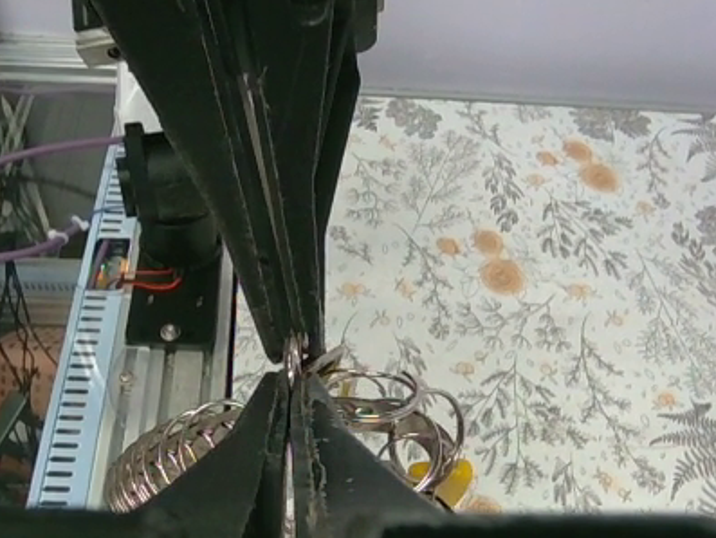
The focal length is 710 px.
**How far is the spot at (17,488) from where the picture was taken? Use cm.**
45.8

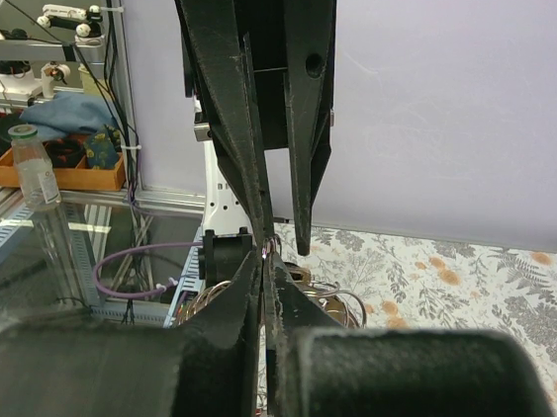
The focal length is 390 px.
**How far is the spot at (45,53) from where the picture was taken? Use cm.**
68.0

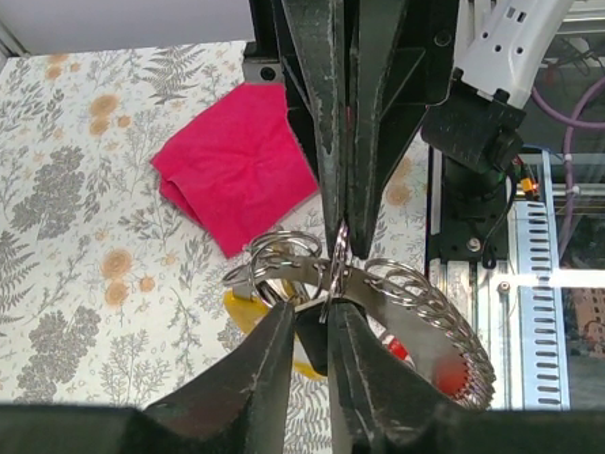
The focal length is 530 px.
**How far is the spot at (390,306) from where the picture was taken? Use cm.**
16.0

